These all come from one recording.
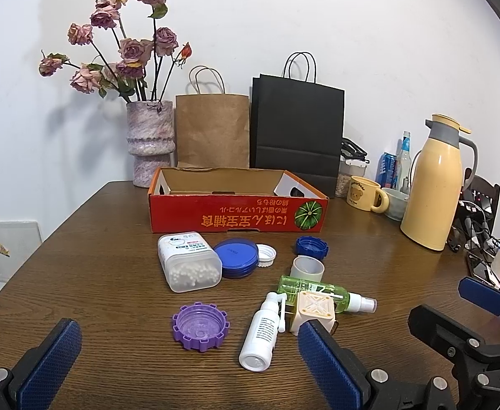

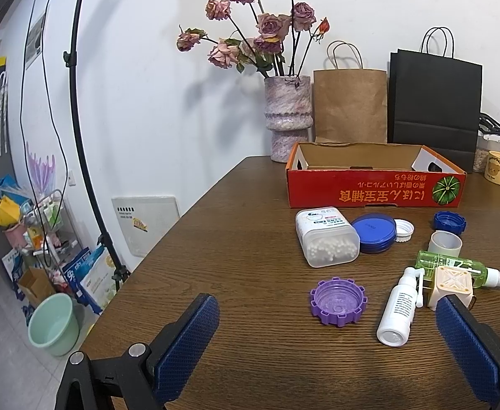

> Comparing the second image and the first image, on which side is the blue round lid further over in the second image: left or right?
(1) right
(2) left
1
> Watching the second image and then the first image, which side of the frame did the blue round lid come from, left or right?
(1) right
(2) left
1
